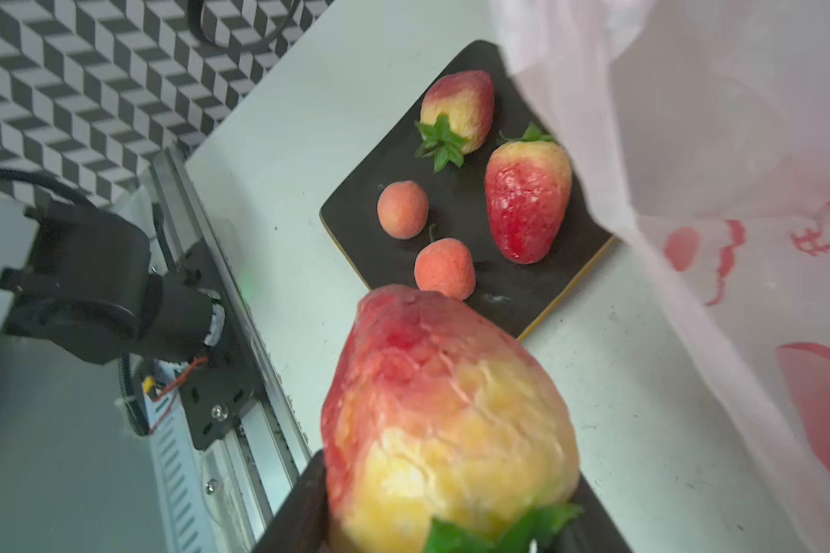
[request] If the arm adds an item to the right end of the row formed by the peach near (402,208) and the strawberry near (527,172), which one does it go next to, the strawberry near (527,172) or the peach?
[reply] The strawberry.
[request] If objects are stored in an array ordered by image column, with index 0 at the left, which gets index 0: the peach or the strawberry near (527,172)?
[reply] The peach.
